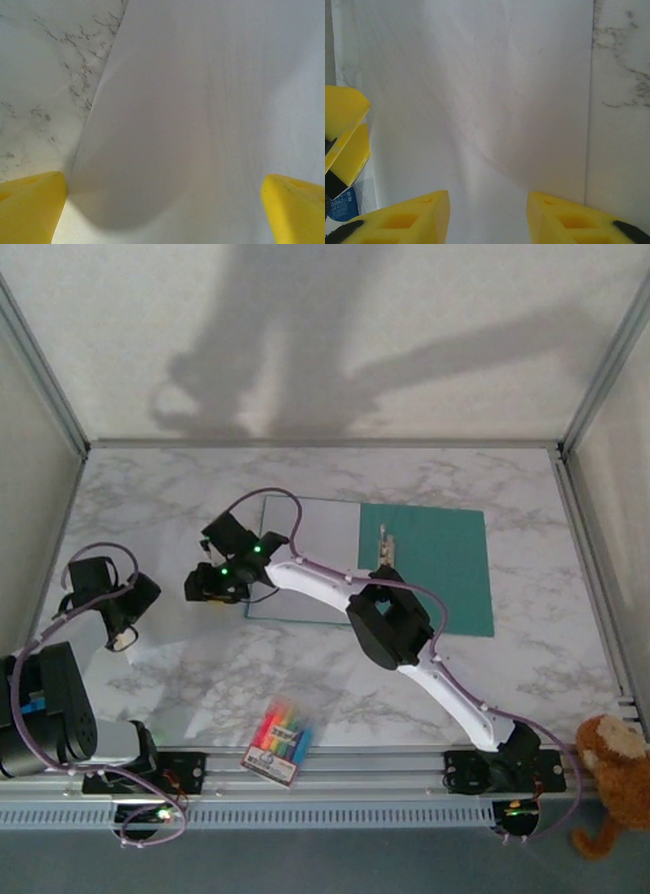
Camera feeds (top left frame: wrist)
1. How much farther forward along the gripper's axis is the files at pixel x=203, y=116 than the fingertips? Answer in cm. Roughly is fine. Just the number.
4
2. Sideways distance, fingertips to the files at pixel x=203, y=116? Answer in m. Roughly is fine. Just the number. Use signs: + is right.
0.02
